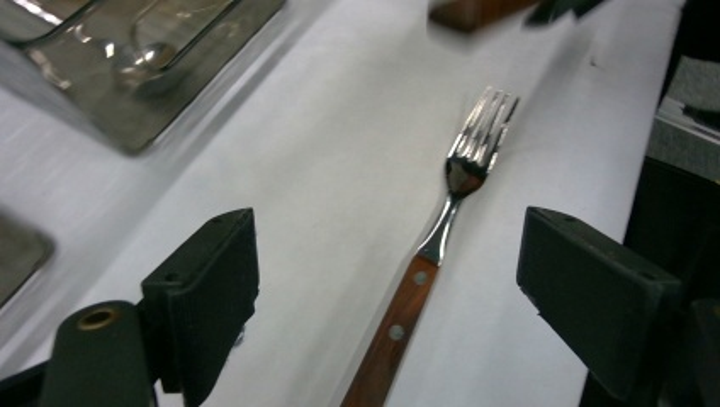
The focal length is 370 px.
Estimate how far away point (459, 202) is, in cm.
19.7
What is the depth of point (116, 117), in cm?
16.9
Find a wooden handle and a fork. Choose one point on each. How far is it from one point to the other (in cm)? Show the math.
Wooden handle: at (401, 321), depth: about 16.2 cm
Fork: at (476, 146), depth: about 21.2 cm
Difference in the image plane: about 9.8 cm
Depth difference = 21.2 - 16.2 = 5.0 cm
Distance = sqrt(difference in the image plane^2 + depth difference^2) = sqrt(9.8^2 + 5.0^2) = 11.0 cm
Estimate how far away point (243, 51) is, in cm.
22.9
